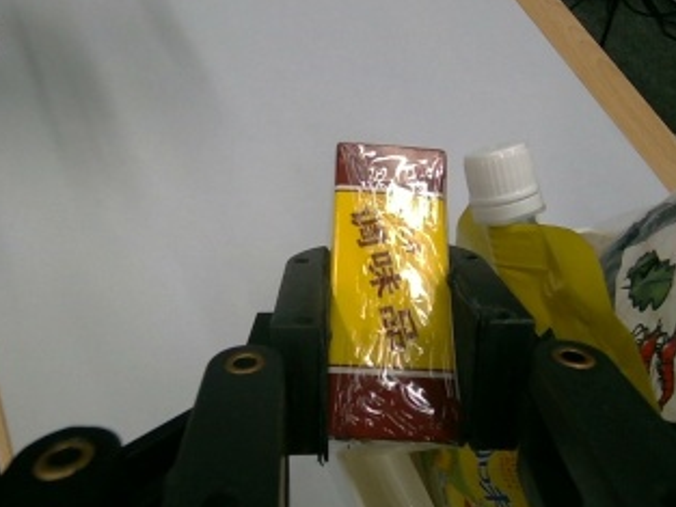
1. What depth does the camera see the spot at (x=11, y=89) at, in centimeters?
35.1 cm
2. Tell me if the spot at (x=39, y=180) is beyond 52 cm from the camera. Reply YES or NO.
NO
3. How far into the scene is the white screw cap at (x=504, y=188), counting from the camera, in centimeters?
13.5 cm
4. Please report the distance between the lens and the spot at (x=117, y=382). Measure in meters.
0.283 m
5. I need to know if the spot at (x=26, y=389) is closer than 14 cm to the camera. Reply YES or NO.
NO
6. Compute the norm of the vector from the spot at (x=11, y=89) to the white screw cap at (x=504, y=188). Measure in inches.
14.9 in
